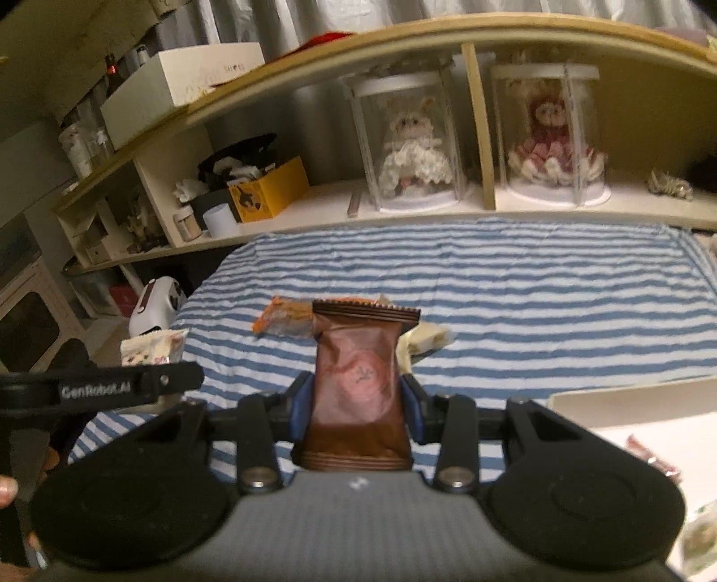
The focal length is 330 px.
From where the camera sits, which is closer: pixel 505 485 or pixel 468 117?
pixel 505 485

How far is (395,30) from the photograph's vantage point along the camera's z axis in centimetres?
33.0

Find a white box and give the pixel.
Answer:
(637, 417)

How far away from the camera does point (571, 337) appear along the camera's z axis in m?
0.283

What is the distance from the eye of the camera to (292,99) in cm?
73.2

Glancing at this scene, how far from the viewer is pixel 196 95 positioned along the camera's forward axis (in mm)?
486

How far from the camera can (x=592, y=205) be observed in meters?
0.416

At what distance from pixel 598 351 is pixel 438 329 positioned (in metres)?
0.166

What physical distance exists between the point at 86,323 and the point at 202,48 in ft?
4.817

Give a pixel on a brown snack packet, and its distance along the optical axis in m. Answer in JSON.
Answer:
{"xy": [356, 376], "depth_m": 0.125}

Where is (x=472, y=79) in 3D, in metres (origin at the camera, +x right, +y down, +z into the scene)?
(0.152, -0.301, 0.353)

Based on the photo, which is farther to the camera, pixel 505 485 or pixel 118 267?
pixel 118 267

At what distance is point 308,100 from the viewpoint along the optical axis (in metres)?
0.724

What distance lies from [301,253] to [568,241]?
0.397 meters

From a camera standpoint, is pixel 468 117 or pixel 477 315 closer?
pixel 477 315

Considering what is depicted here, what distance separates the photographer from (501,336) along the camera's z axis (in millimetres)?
311

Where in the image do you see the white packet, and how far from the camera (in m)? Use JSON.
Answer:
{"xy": [150, 347], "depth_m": 0.184}

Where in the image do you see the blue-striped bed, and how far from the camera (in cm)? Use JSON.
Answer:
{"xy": [538, 287], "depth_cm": 34.0}

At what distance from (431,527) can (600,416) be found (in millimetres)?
249

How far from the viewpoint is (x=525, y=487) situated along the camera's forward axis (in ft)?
0.163

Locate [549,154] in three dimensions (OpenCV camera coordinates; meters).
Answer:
(0.301, -0.236, 0.427)
